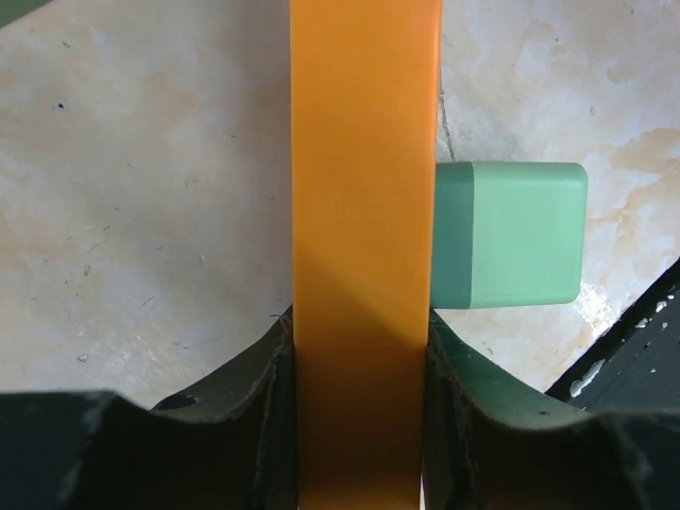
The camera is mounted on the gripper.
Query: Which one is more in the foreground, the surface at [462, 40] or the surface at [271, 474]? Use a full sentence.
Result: Between the surface at [462, 40] and the surface at [271, 474], the lens is nearest to the surface at [271, 474].
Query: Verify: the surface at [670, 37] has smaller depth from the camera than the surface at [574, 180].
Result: no
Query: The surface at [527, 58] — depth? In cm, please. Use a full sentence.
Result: The surface at [527, 58] is at a depth of 14.7 cm.
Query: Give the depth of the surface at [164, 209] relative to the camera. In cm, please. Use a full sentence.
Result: The surface at [164, 209] has a depth from the camera of 14.2 cm.
